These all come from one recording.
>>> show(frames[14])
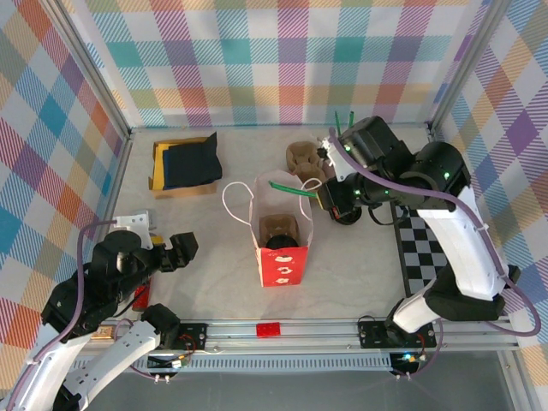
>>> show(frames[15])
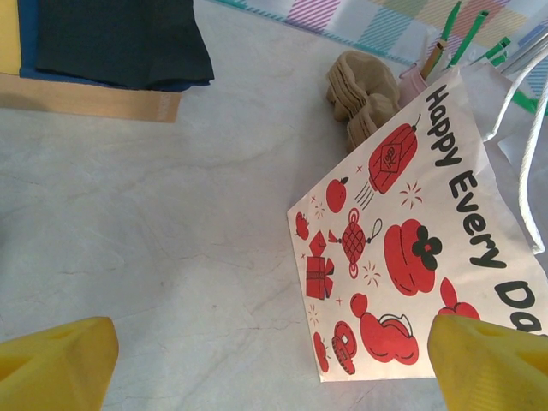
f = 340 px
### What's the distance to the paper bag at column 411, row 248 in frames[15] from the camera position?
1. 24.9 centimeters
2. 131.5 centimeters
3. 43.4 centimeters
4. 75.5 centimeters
1.

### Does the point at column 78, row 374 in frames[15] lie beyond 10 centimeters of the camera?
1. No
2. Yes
1.

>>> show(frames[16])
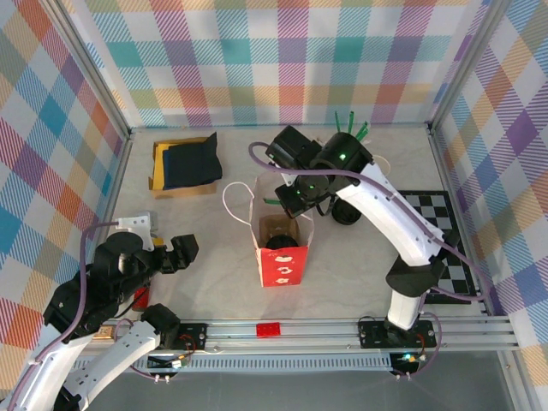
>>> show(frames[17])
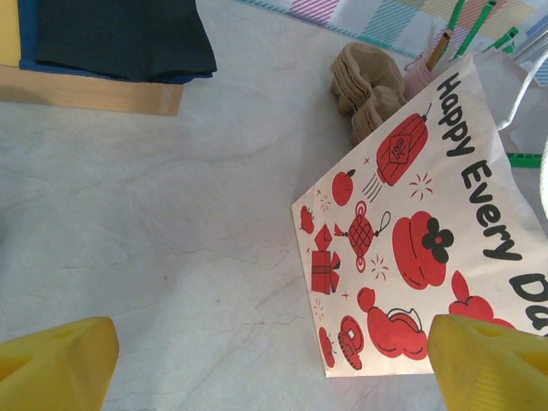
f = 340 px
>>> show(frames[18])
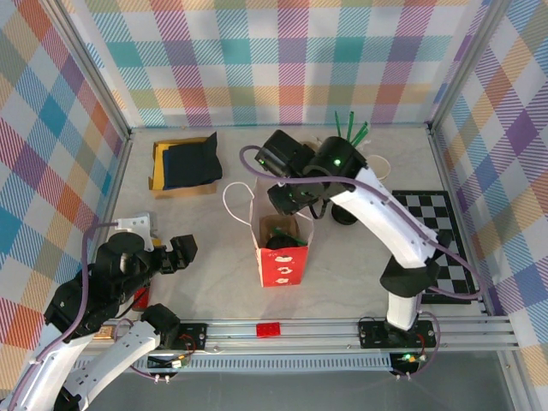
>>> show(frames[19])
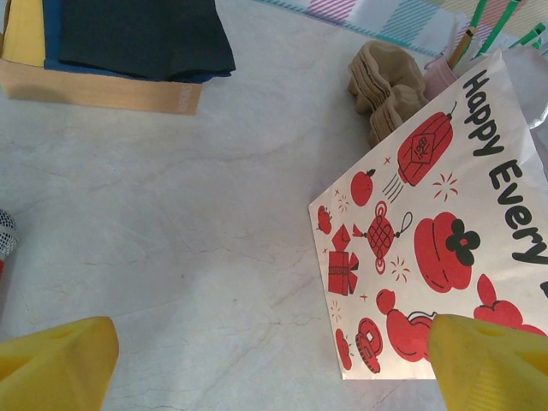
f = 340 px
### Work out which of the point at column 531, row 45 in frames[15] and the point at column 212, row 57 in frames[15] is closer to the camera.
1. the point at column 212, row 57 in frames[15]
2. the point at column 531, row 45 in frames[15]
1.

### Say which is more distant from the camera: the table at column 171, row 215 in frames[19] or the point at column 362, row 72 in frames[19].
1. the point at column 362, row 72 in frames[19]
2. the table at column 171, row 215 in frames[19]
1.

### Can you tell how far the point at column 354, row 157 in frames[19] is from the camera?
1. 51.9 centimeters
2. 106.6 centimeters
1.

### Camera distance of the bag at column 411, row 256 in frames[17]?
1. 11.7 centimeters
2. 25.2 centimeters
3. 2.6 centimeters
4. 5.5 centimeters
2.

